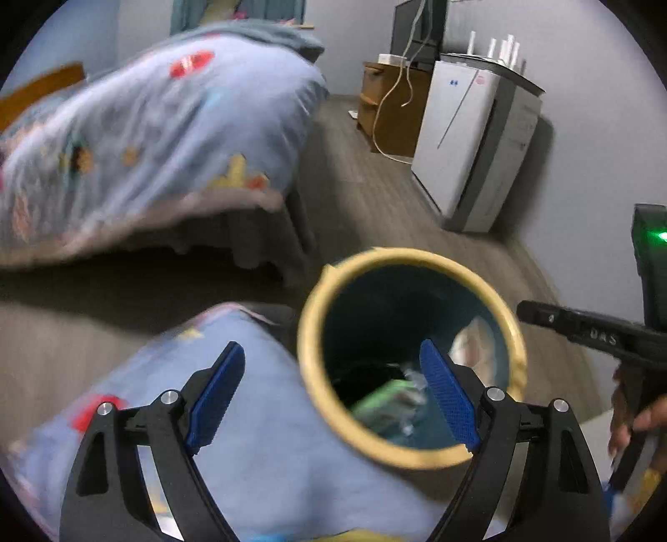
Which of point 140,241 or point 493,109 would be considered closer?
point 140,241

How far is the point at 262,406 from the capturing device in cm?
20.8

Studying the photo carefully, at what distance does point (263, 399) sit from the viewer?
0.698 ft

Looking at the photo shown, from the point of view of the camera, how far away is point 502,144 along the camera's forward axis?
0.57 m

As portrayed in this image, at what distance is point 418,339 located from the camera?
400mm

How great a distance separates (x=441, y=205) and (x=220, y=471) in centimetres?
91.4

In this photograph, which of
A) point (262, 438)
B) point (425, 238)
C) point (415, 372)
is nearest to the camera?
point (262, 438)

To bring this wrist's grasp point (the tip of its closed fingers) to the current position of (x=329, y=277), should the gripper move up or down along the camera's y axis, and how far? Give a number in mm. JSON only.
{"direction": "up", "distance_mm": 32}

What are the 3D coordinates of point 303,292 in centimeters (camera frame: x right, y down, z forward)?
(-7.0, 3.9, 59.5)

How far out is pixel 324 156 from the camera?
1148 mm

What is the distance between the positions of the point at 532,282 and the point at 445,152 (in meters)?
0.54

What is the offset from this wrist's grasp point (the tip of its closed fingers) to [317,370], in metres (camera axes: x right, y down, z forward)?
(-0.014, 0.049, 0.083)

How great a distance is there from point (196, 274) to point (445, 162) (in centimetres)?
84.6

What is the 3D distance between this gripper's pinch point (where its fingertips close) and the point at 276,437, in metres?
0.14

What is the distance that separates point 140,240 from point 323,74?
2.75 metres

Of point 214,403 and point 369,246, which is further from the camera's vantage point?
point 369,246

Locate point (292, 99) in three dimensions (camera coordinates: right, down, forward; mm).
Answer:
(-47, -203, 244)

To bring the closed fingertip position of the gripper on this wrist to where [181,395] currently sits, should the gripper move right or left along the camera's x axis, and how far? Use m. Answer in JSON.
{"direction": "left", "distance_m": 0.050}

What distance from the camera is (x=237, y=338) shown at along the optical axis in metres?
0.25

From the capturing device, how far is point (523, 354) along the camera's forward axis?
0.23 m

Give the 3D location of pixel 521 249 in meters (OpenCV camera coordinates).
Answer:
(0.670, -0.091, 0.734)

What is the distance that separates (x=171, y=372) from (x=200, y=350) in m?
0.04

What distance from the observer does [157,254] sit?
0.63 m

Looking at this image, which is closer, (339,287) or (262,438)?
(262,438)

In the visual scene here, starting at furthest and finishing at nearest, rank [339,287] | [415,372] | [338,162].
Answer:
[338,162] → [415,372] → [339,287]

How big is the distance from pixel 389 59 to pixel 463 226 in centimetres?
87.3

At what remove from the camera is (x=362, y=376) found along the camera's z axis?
392 millimetres
